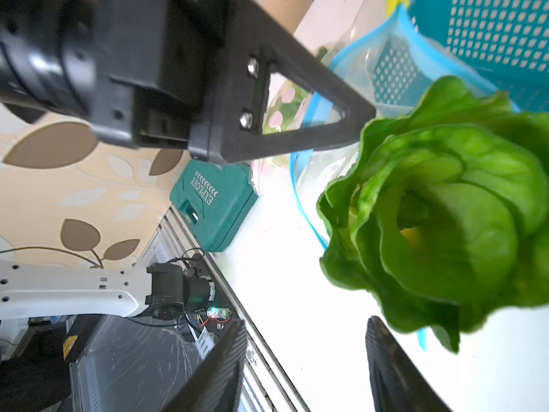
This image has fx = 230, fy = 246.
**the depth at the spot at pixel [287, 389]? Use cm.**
37.7 cm from the camera.

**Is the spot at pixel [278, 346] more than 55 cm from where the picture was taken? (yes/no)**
no

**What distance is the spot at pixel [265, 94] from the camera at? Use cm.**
Roughly 12.9 cm.

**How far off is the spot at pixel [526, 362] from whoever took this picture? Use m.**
I'd say 0.223 m.

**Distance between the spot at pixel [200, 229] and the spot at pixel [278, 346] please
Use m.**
Close to 0.279 m.

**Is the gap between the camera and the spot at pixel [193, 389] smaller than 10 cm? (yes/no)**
yes

